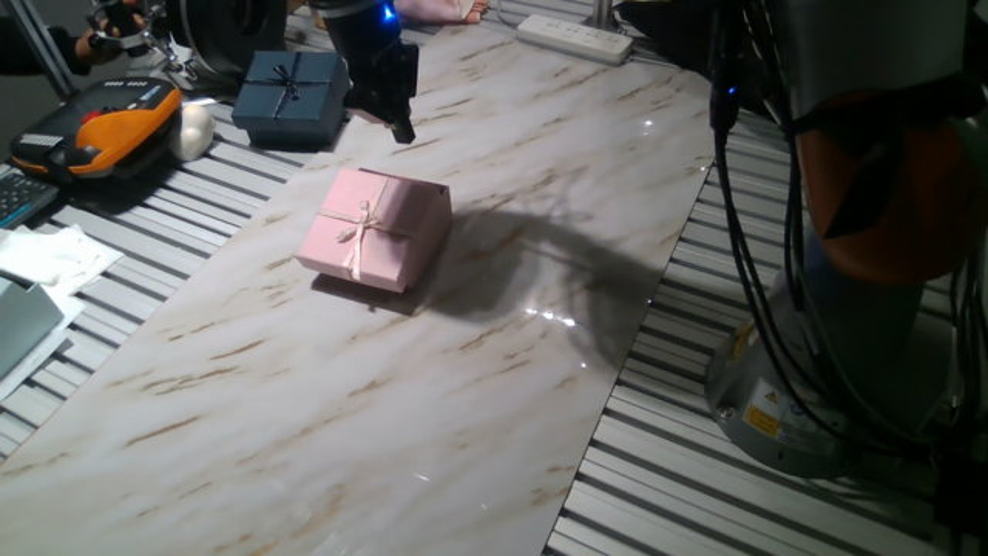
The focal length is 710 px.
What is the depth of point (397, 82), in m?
0.796
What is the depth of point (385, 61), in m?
0.765
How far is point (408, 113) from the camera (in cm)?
81.9
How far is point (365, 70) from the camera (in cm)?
74.0
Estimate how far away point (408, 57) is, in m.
0.811
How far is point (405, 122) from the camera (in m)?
0.818
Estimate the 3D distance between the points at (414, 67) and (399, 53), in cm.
4.3
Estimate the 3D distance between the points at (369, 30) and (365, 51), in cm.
2.3
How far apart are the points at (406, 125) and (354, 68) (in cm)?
10.0
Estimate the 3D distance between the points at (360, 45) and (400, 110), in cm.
9.9
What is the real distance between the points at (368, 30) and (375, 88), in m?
0.069
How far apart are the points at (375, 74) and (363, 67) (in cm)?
2.0
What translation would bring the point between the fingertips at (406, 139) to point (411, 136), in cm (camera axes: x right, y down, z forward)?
0.6, -0.3, -0.2
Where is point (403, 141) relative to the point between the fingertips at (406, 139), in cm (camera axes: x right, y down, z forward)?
-0.2, 0.5, -1.6
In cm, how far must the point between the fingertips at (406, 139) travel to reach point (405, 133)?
2.1
